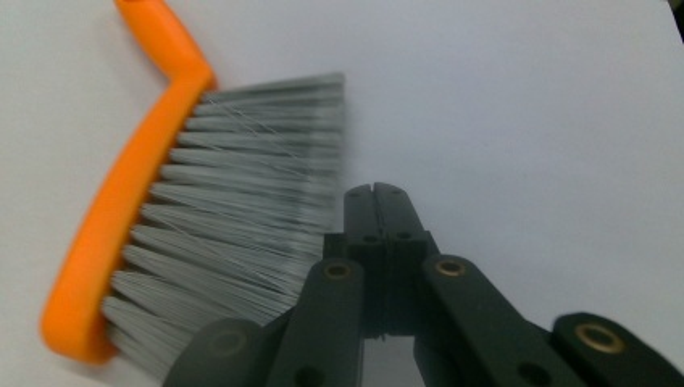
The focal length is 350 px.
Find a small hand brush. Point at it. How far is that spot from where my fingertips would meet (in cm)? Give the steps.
Where the fingertips would meet: pixel (369, 213), depth ≈ 11.2 cm
Small hand brush: pixel (215, 229), depth ≈ 9.7 cm
Ahead = object depth - fingertip depth = 9.7 - 11.2 = -1.5 cm
Right of the fingertips ≈ -4.4 cm
Down from the fingertips ≈ 0.4 cm
Total distance = √(ahead² + right² + down²) = √((-1.5)² + (-4.4)² + 0.4²) = 4.7 cm
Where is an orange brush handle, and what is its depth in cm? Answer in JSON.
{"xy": [75, 324], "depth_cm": 9.4}
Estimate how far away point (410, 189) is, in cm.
14.6
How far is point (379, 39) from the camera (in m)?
0.204
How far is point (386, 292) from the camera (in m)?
0.081
